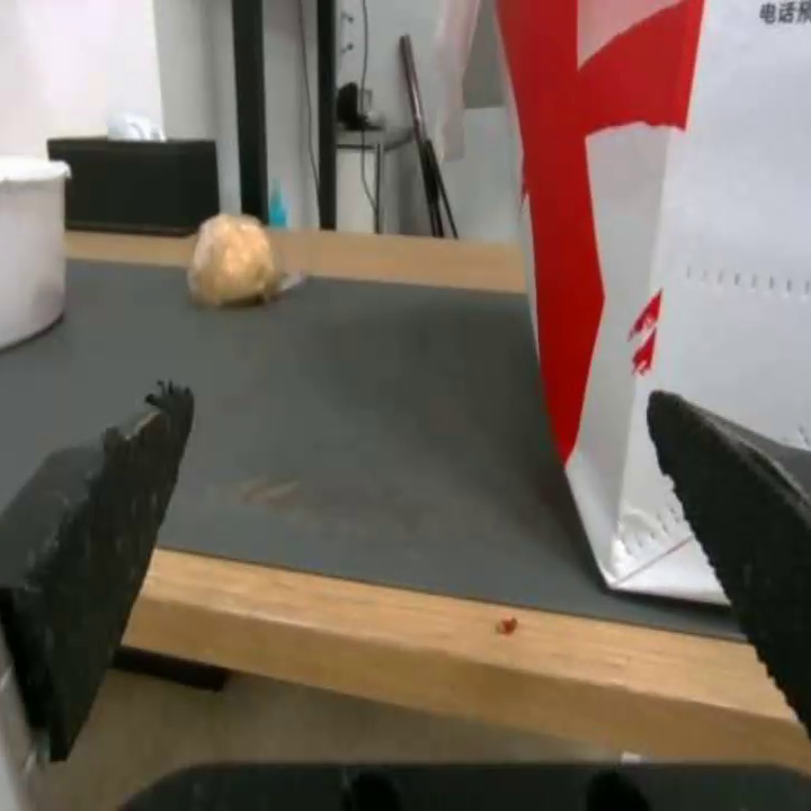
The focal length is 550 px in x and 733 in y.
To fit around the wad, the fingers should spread 81mm.
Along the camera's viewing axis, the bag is 193mm out.
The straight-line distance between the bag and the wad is 400mm.
